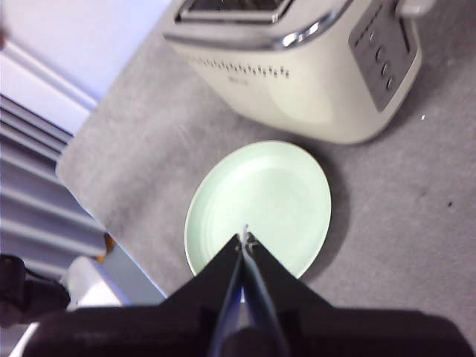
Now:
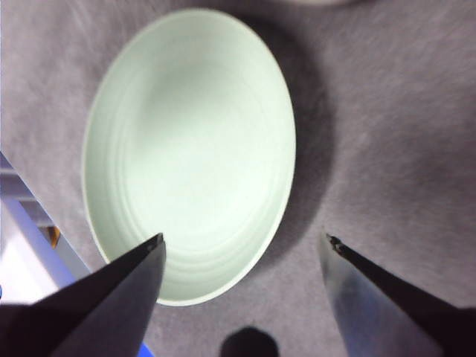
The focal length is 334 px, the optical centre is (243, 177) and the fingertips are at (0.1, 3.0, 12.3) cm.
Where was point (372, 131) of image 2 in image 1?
[370, 203]
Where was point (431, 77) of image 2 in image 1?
[398, 180]
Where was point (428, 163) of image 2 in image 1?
[397, 219]
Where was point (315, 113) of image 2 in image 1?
[339, 195]
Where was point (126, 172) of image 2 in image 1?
[212, 229]
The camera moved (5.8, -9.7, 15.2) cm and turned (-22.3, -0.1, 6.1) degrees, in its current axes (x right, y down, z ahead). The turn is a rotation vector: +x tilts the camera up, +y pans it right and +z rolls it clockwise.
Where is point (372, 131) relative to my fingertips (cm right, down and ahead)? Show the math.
In image 1: (370, 203)
Lens distortion: small
Without the rotation = (370, 203) rotated by (22.3, 0.1, -6.1) degrees = (373, 55)
Shift in y = 55 - 131 = -76 px
Pixels from centre = 55 - 177 = -122 px
Depth = (focal length · move down - pixels from centre · move ahead) / shift = (334 · (-9.7) - (-122) · 15.2) / (-76) = (-3239.8 - (-1854.4)) / (-76) = -1385.4 / (-76) = 18.2 cm
Right of the camera = (x - centre x) · depth / focal length = (372 - 243) · 18.2 / 334 = 7.0 cm
Down from the camera = (y - centre y) · depth / focal length = (131 - 177) · 18.2 / 334 = -2.5 cm
Offset = (right, down, depth) - fingertips = (7.0, -2.5, 18.2) - (0.1, 3.0, 12.3) = (6.9, -5.5, 5.9) cm
Between the fingers? no
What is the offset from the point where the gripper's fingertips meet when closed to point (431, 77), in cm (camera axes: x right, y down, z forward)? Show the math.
In image 1: (398, 180)
Lens distortion: small
Without the rotation = (398, 180) rotated by (22.3, 0.1, -6.1) degrees = (404, 25)
Shift in y = 25 - 77 = -52 px
Pixels from centre = 25 - 177 = -152 px
Depth = (focal length · move down - pixels from centre · move ahead) / shift = (334 · (-9.7) - (-152) · 15.2) / (-52) = (-3239.8 - (-2310.4)) / (-52) = -929.4 / (-52) = 17.9 cm
Right of the camera ≈ 9.9 cm
Down from the camera ≈ -5.3 cm
Offset = (right, down, depth) - fingertips = (9.9, -5.3, 17.9) - (0.1, 3.0, 12.3) = (9.8, -8.3, 5.6) cm
Between the fingers? no
